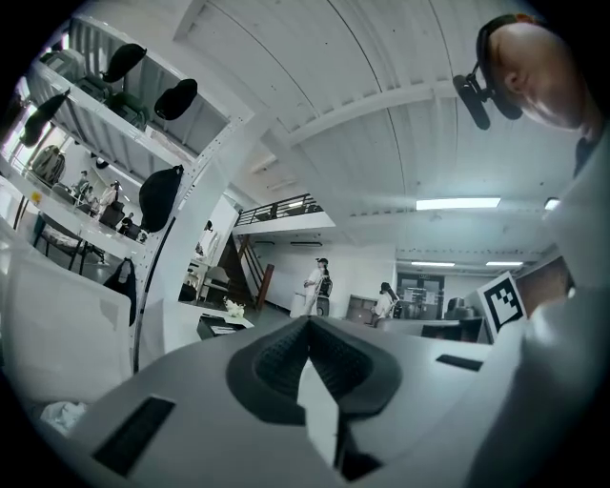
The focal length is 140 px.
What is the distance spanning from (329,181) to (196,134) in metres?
1.95

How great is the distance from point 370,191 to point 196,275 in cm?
358.4

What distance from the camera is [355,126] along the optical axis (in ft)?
4.23

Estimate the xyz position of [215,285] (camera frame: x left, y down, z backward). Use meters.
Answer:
(1.686, 0.759, -2.460)

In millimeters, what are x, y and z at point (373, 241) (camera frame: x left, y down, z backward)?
(-1932, -123, -3772)

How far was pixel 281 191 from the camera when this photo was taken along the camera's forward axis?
21.224ft

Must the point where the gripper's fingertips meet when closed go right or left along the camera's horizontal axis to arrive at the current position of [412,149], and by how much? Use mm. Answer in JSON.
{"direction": "right", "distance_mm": 1277}

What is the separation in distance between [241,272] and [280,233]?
1788mm

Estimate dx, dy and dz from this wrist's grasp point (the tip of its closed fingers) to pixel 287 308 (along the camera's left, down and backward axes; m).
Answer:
(0.518, 1.889, -4.135)

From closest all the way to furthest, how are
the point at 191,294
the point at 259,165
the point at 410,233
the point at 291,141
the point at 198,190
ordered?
the point at 198,190
the point at 191,294
the point at 291,141
the point at 410,233
the point at 259,165

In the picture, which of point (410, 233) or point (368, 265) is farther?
point (368, 265)

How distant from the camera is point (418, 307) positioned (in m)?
4.22

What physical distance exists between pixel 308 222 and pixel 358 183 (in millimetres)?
1776

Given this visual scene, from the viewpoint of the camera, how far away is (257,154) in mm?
5550

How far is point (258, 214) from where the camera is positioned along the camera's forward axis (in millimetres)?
5778

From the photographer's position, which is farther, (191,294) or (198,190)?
(191,294)

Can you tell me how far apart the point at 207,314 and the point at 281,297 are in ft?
12.80

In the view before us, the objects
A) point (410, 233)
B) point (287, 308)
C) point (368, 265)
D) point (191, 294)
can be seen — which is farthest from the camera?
point (287, 308)

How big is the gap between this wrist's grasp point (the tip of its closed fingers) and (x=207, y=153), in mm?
803

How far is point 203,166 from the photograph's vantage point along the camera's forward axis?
1.760 ft

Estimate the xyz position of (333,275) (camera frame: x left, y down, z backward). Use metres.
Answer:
(-0.826, 0.846, -3.953)

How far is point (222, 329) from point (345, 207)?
280.6cm

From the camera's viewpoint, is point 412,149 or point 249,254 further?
point 249,254

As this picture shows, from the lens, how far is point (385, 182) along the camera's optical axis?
189.9 centimetres

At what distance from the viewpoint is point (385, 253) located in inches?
137.61

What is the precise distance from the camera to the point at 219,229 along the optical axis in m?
3.08

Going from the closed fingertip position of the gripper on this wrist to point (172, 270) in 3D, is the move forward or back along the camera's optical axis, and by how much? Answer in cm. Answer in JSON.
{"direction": "forward", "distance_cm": 64.7}
